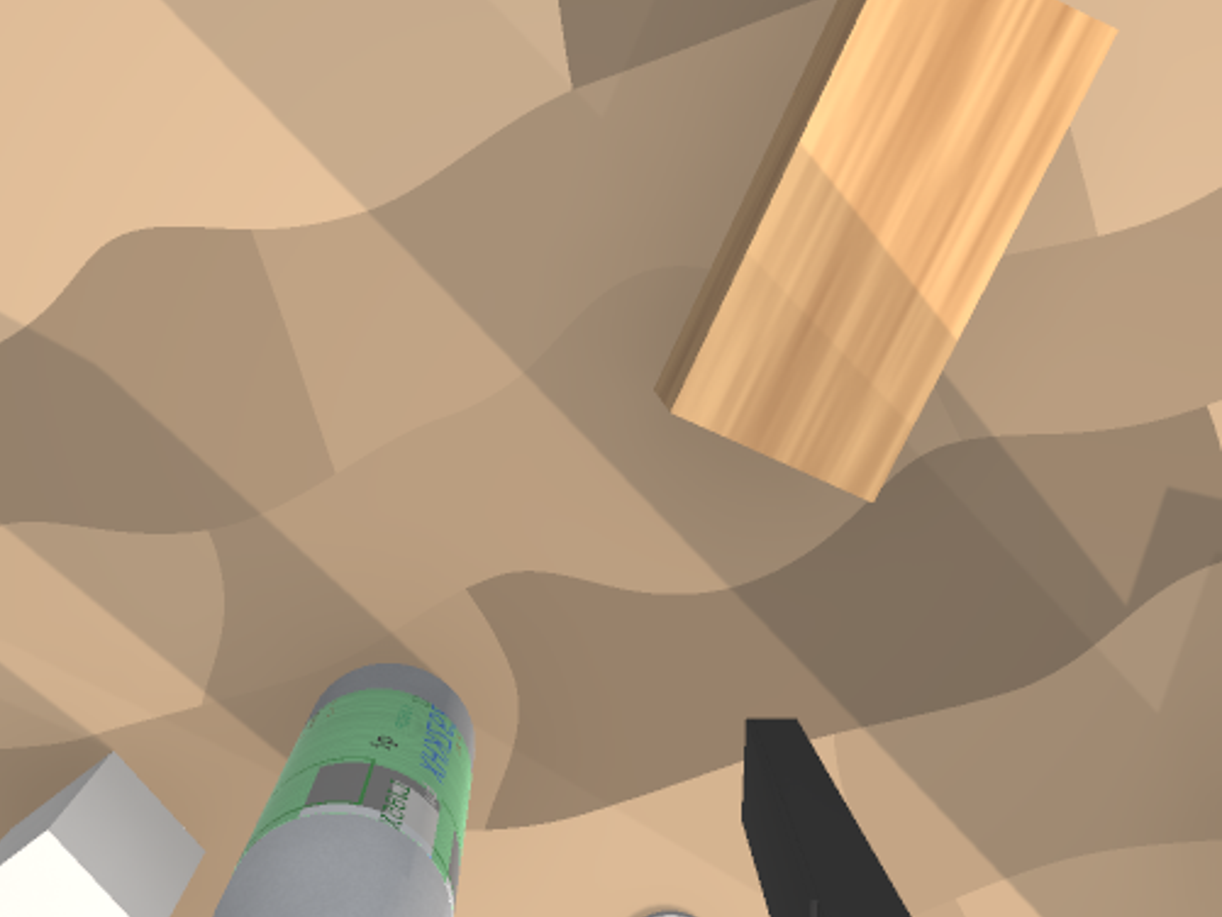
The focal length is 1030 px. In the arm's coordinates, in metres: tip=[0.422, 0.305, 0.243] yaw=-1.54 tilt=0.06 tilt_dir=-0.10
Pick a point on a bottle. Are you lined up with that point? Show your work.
Bottle: at (340, 898)
Going straight down, the gripper lands at: (447, 459)
Offset right in the picture ~ -0.012 m
Offset up in the picture ~ -0.056 m
Picture right, in the arm's axes = (cos(yaw), sin(yaw)) = (cos(-1.54), sin(-1.54)) = (0.031, -1.000)
Picture up, in the arm's axes = (-sin(yaw), cos(yaw)) = (1.000, 0.031)
Move = offset right * picture right + offset up * picture up = -0.012 * (0.031, -1.000) + (-0.056) * (1.000, 0.031) = (-0.056, 0.010) m
Target = tip + move = (0.422, 0.305) + (-0.056, 0.010) = (0.366, 0.315) m
Distance to move = sqrt((-0.056)**2 + 0.010**2) = 0.057 m
Lined up (within 0.02 m)? 0.057 >= 0.02, so no
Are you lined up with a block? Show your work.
Block: at (881, 210)
Going straight down, the gripper lands at: (447, 459)
Offset right in the picture ~ 0.090 m
Offset up in the picture ~ 0.057 m
Picture right, in the arm's axes = (cos(yaw), sin(yaw)) = (cos(-1.54), sin(-1.54)) = (0.031, -1.000)
Picture up, in the arm's axes = (-sin(yaw), cos(yaw)) = (1.000, 0.031)
Move = offset right * picture right + offset up * picture up = 0.090 * (0.031, -1.000) + 0.057 * (1.000, 0.031) = (0.060, -0.088) m
Target = tip + move = (0.422, 0.305) + (0.060, -0.088) = (0.482, 0.217) m
Distance to move = sqrt(0.060**2 + (-0.088)**2) = 0.107 m
Lined up (within 0.02 m)? 0.107 >= 0.02, so no
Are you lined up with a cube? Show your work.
Cube: at (71, 891)
Going straight down, the gripper lands at: (447, 459)
Offset right in the picture ~ -0.082 m
Offset up in the picture ~ -0.090 m
Picture right, in the arm's axes = (cos(yaw), sin(yaw)) = (cos(-1.54), sin(-1.54)) = (0.031, -1.000)
Picture up, in the arm's axes = (-sin(yaw), cos(yaw)) = (1.000, 0.031)
Move = offset right * picture right + offset up * picture up = -0.082 * (0.031, -1.000) + (-0.090) * (1.000, 0.031) = (-0.093, 0.079) m
Target = tip + move = (0.422, 0.305) + (-0.093, 0.079) = (0.329, 0.384) m
Distance to move = sqrt((-0.093)**2 + 0.079**2) = 0.122 m
Lined up (within 0.02 m)? 0.122 >= 0.02, so no
